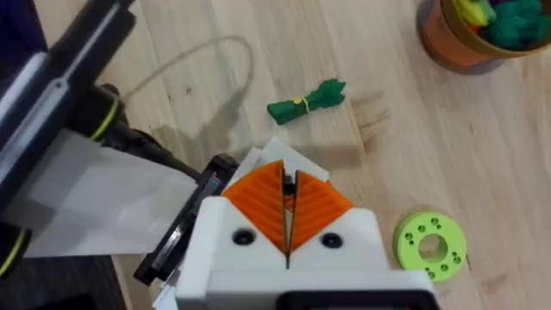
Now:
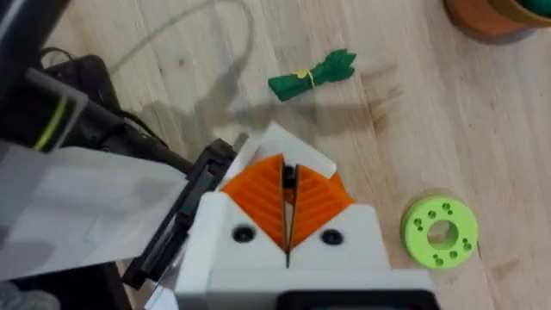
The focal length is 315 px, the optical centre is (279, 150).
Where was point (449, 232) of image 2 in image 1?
[439, 246]
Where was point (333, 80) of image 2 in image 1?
[326, 106]
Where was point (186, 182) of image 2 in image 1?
[195, 186]
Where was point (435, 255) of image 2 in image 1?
[426, 268]
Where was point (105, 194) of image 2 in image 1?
[135, 188]
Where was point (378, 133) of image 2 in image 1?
[368, 153]
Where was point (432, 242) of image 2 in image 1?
[423, 256]
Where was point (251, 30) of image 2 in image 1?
[252, 63]
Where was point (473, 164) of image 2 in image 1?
[458, 181]
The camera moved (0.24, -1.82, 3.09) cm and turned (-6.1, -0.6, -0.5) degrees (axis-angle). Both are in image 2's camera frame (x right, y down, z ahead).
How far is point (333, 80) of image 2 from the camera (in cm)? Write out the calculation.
Match in image 1: (326, 106)
Lens distortion: small
Without the rotation = (326, 106) rotated by (6.1, 0.6, 0.5) degrees = (331, 71)
Shift in y = 71 - 80 = -9 px, too small to triangulate
Depth by eye ≈ 36.9 cm
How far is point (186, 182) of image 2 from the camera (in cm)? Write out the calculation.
Match in image 1: (195, 186)
Lens distortion: small
Without the rotation = (195, 186) rotated by (6.1, 0.6, 0.5) degrees = (199, 152)
Shift in y = 152 - 182 = -30 px
Pixels from centre = 152 - 150 = 2 px
Depth = (focal length * move down - pixels from centre * move ahead) / shift = (315 * (-1.82) - 2 * 3.09) / (-30) = (-573.3 - 6.18) / (-30) = -579.48 / (-30) = 19.3 cm
